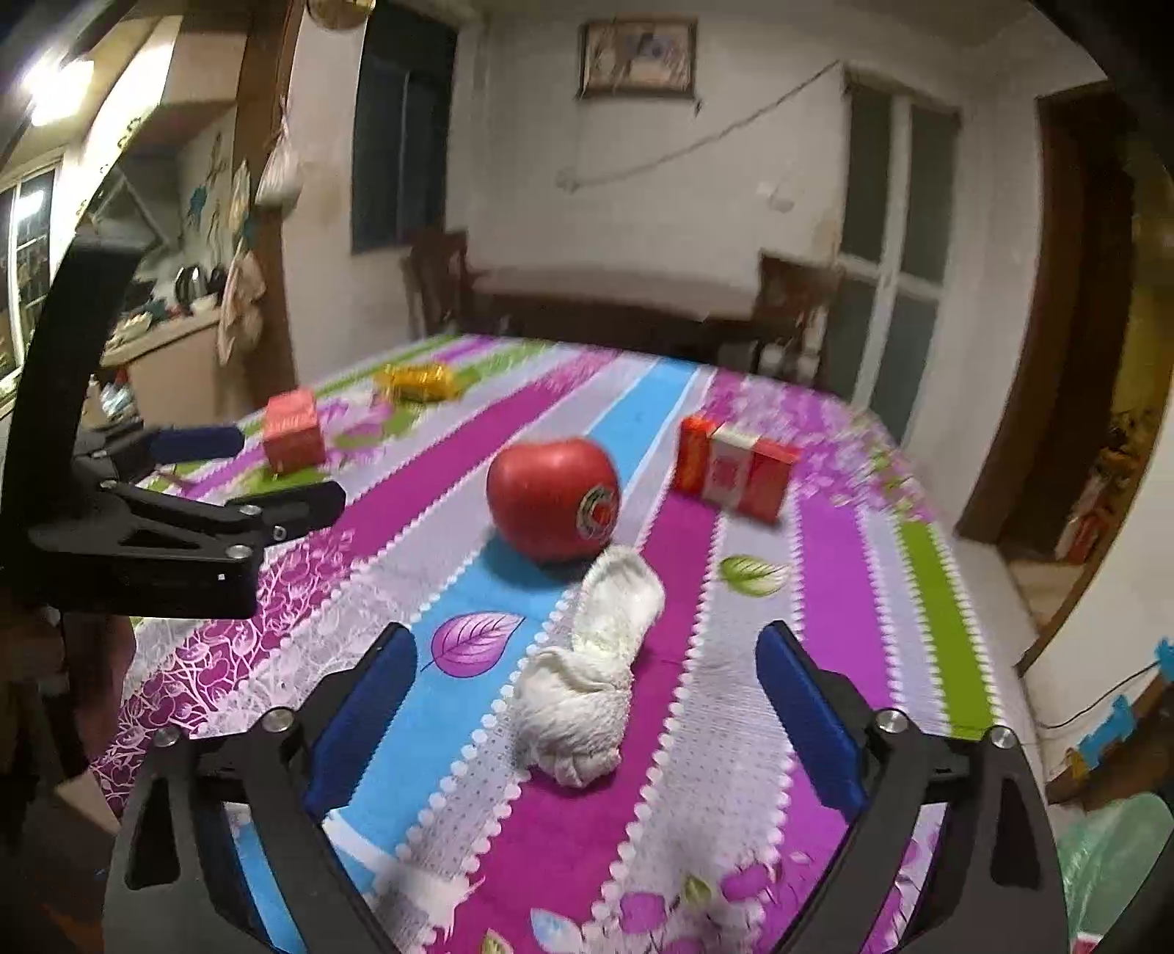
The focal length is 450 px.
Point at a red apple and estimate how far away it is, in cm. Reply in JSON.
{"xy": [554, 496], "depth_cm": 22.6}
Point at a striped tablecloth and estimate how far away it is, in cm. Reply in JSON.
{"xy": [734, 830], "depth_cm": 12.9}
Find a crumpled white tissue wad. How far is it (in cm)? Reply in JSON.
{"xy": [580, 720], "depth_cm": 14.6}
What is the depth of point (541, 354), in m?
0.648
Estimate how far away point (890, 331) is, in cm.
177.2
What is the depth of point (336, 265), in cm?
130.6
